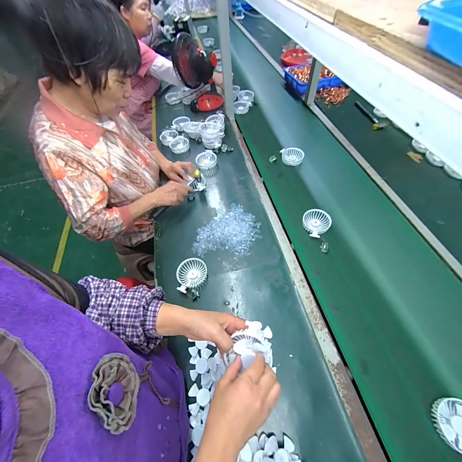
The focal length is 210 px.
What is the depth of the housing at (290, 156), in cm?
90.9
